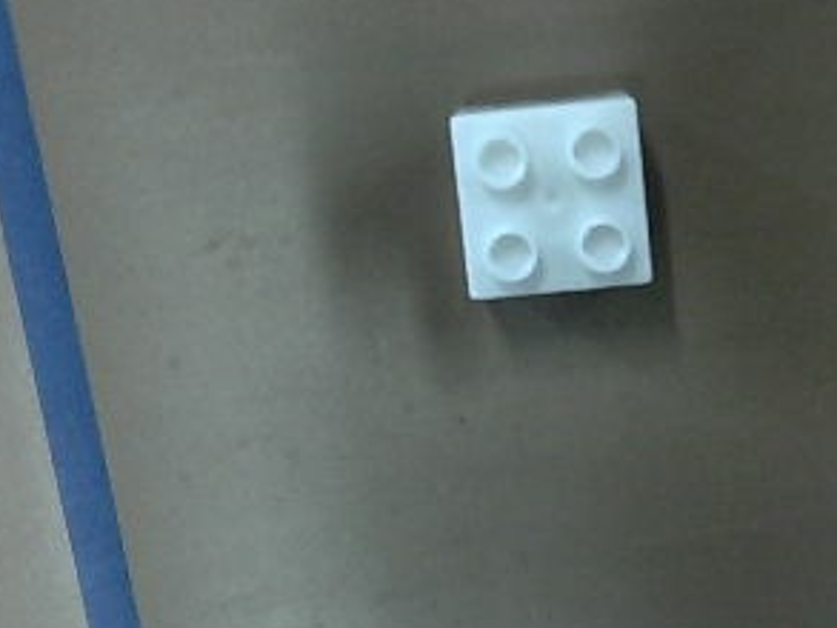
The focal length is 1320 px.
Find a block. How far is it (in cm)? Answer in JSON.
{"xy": [555, 198], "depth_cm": 22.5}
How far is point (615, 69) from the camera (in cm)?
24.0
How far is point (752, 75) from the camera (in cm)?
24.0
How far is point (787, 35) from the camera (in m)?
0.239
